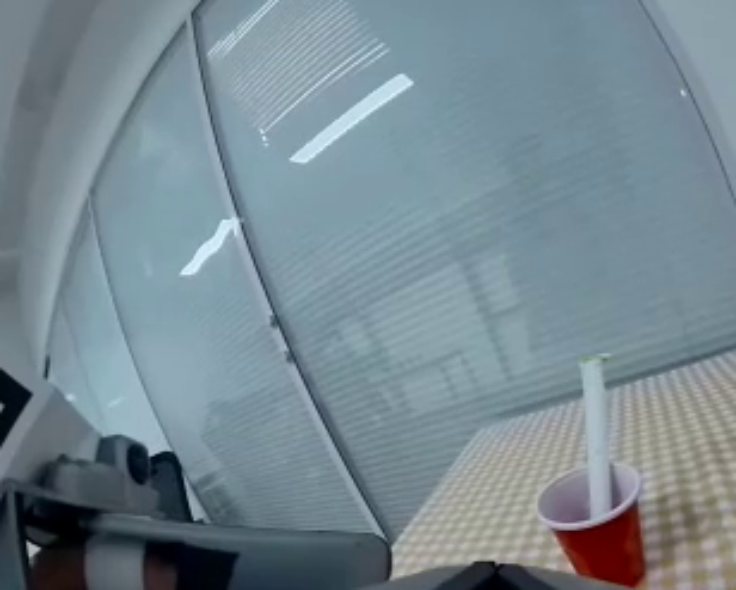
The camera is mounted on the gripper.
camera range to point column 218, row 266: 1163 mm
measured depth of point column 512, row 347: 665 mm
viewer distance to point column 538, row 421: 531 mm
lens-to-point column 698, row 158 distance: 451 mm
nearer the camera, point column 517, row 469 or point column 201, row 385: point column 517, row 469
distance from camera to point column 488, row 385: 699 mm
